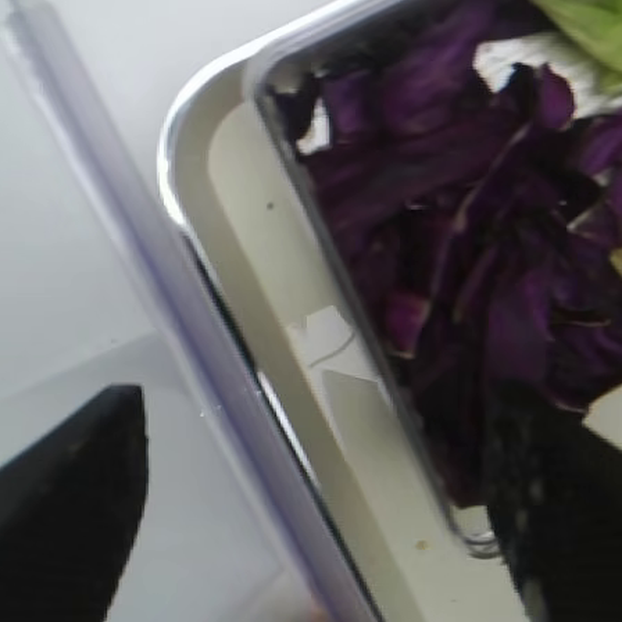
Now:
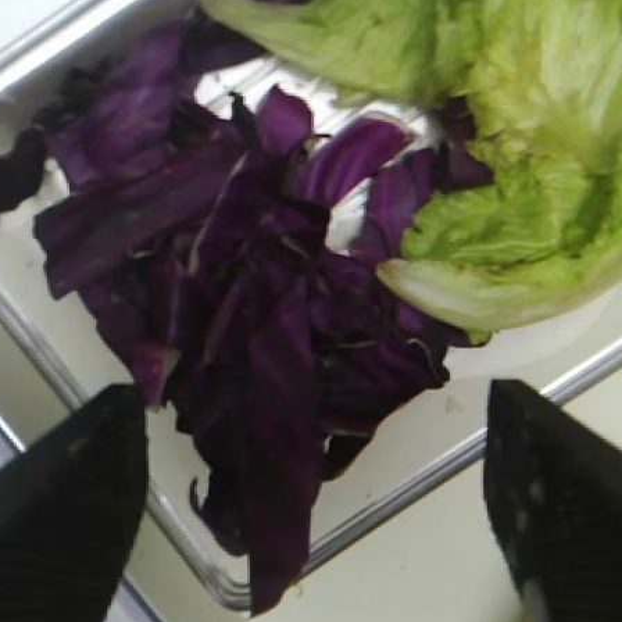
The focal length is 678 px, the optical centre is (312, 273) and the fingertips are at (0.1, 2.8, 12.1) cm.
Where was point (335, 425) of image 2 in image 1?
[555, 398]
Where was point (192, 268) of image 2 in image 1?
[460, 227]
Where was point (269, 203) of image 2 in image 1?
[527, 175]
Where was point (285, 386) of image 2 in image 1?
[519, 354]
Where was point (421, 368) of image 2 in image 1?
out of view
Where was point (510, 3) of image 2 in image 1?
out of view
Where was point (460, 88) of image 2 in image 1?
out of view
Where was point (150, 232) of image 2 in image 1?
[428, 187]
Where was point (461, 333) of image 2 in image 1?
out of view
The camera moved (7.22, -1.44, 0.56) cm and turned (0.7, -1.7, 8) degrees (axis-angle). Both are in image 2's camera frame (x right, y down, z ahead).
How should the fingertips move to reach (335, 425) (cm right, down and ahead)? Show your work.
Same point in image 1: (555, 398)
Lens distortion: small
Corrected for the turn = (555, 398) rotated by (-0.7, 1.7, -8) degrees = (594, 371)
Disparity in x = 594 - 335 = 259 px
Pixels from centre = 594 - 312 = 282 px
Depth = (focal length * move right - pixels from centre * move ahead) / disparity = (678 * 7.22 - 282 * 0.56) / 259 = (4895.16 - 157.92) / 259 = 4737.24 / 259 = 18.3 cm
Right of the camera = (x - centre x) * depth / focal length = (335 - 312) * 18.3 / 678 = 0.6 cm
Down from the camera = (y - centre y) * depth / focal length = (425 - 273) * 18.3 / 678 = 4.1 cm
Offset = (right, down, depth) - fingertips = (0.6, 4.1, 18.3) - (0.1, 2.8, 12.1) = (0.5, 1.3, 6.2) cm
If I closed now, would that point be between the fingertips? no
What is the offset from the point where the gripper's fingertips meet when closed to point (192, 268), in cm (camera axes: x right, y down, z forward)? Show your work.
Same point in image 1: (460, 227)
Lens distortion: small
Corrected for the turn = (460, 227) rotated by (-0.7, 1.7, -8) degrees = (474, 213)
Disparity in x = 474 - 192 = 282 px
Pixels from centre = 474 - 312 = 162 px
Depth = (focal length * move right - pixels from centre * move ahead) / disparity = (678 * 7.22 - 162 * 0.56) / 282 = (4895.16 - 90.72) / 282 = 4804.44 / 282 = 17.0 cm
Right of the camera = (x - centre x) * depth / focal length = (192 - 312) * 17.0 / 678 = -3.0 cm
Down from the camera = (y - centre y) * depth / focal length = (268 - 273) * 17.0 / 678 = -0.1 cm
Offset = (right, down, depth) - fingertips = (-3.0, -0.1, 17.0) - (0.1, 2.8, 12.1) = (-3.1, -2.9, 4.9) cm
If I closed now, would that point be between the fingertips? no
